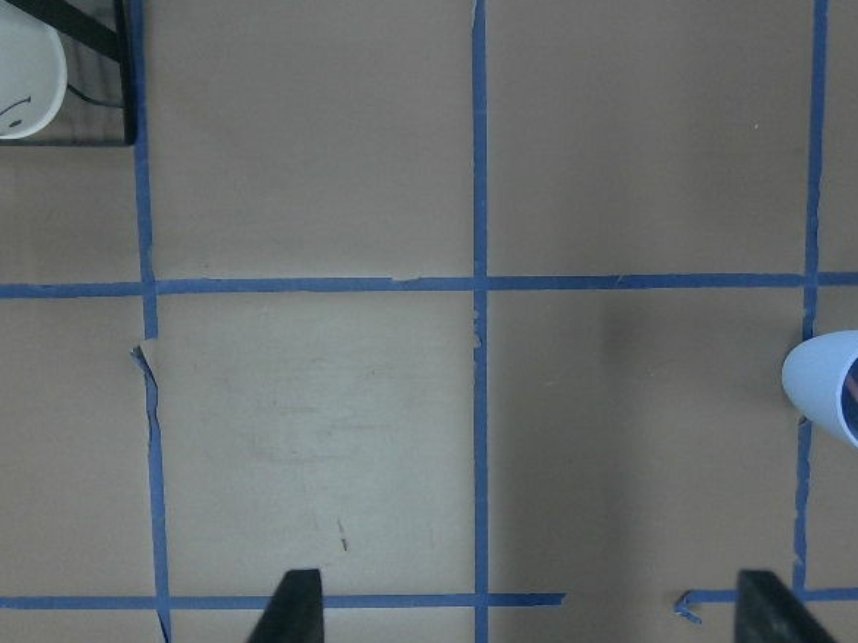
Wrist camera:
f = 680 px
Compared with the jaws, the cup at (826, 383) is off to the right.
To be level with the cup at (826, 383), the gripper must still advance 0.261 meters.
